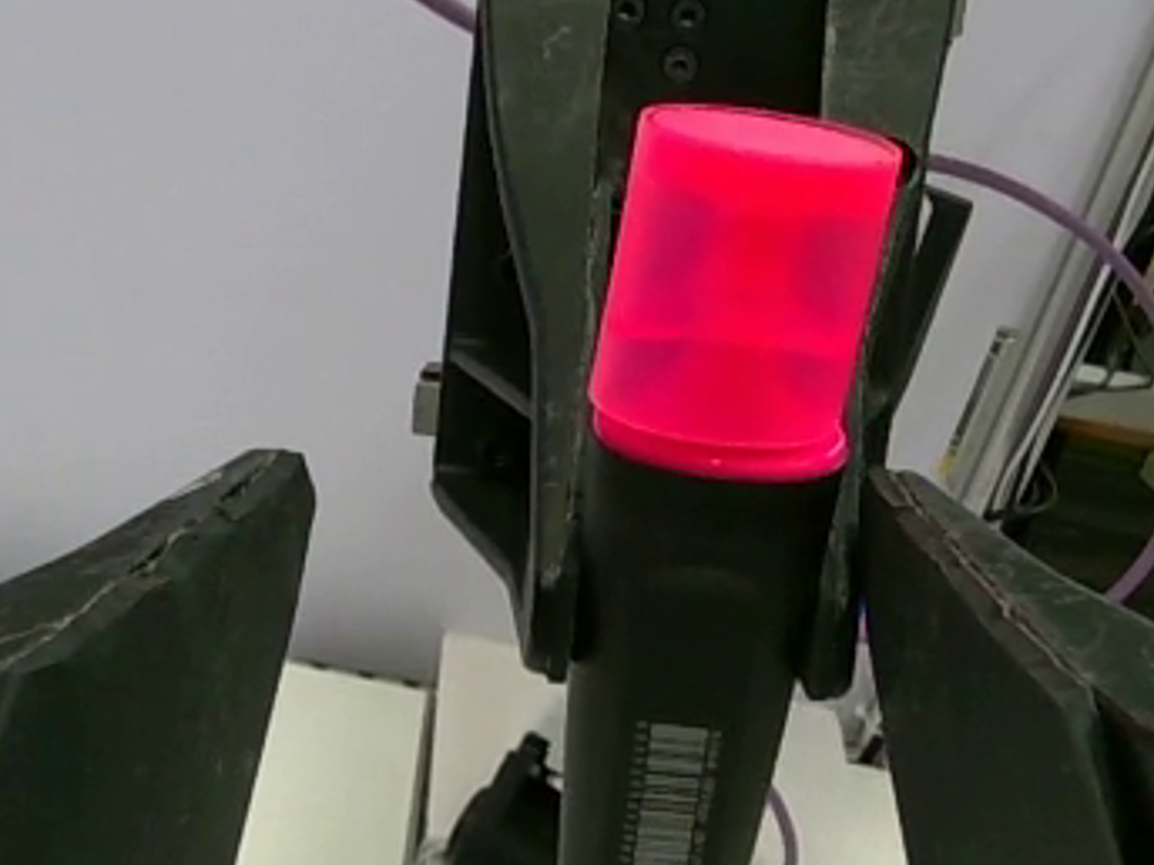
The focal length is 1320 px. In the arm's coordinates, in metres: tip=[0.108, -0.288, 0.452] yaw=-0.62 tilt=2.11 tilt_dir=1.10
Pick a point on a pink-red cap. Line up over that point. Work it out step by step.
Pink-red cap: pixel (756, 216)
Spot straight below the gripper: (574, 494)
Offset right in the image ≈ 0.008 m
Offset up in the image ≈ -0.016 m, after correcting for the viewing angle (in raw pixels, the point is above the landing spot)
Image right, in the arm's axes = (cos(yaw), sin(yaw)) = (cos(-0.62), sin(-0.62)) = (0.814, -0.581)
Image up, in the arm's axes = (-sin(yaw), cos(yaw)) = (0.581, 0.814)
Move = offset right × image right + offset up × image up = 0.008 × (0.814, -0.581) + (-0.016) × (0.581, 0.814) = (-0.003, -0.018) m
New position = tip + move = (0.108, -0.288) + (-0.003, -0.018) = (0.105, -0.306) m
Distance to move = √((-0.003)² + (-0.018)²) = 0.018 m
Lined up before the move (within 0.02 m)? 0.018 < 0.02, so yes
